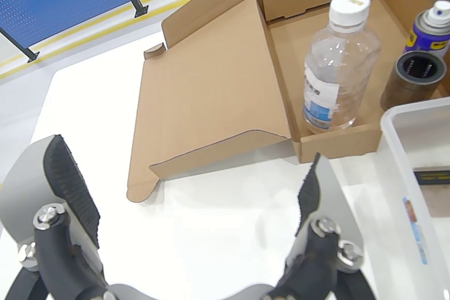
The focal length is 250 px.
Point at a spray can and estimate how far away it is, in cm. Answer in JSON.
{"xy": [434, 30], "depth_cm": 25.0}
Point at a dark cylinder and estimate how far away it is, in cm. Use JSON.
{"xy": [414, 84], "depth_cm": 25.7}
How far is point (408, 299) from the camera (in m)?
0.232
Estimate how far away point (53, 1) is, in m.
2.286
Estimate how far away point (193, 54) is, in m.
0.467
